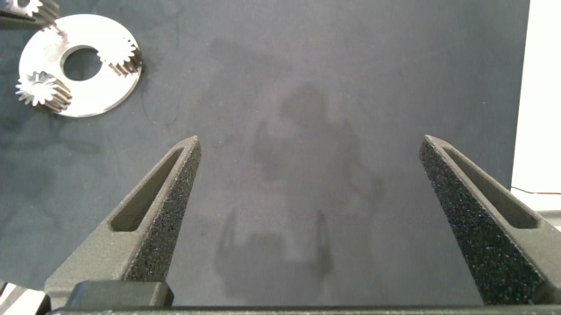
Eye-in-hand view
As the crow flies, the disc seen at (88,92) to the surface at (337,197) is 33.2 cm.
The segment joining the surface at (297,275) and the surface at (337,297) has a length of 5.2 cm.
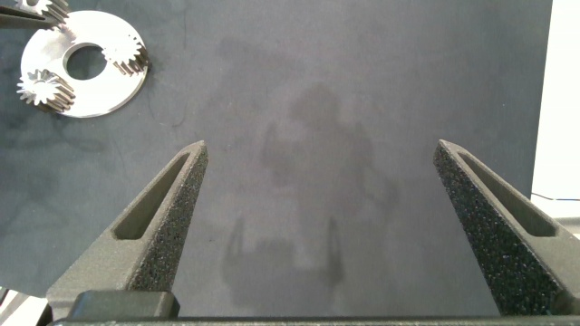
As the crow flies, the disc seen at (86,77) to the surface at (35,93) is 5.4 cm.
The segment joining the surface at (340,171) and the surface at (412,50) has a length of 20.3 cm.
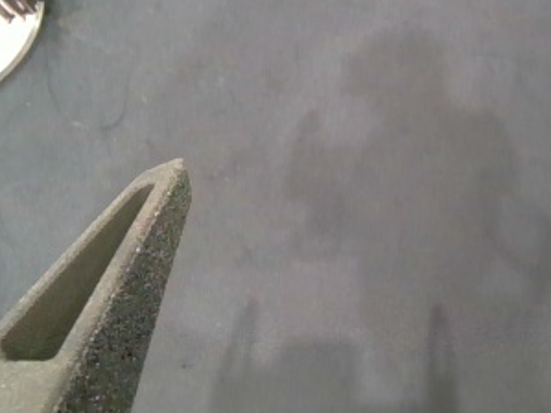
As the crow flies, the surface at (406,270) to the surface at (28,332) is 27.0 cm.
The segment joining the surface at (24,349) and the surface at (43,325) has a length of 0.4 cm.
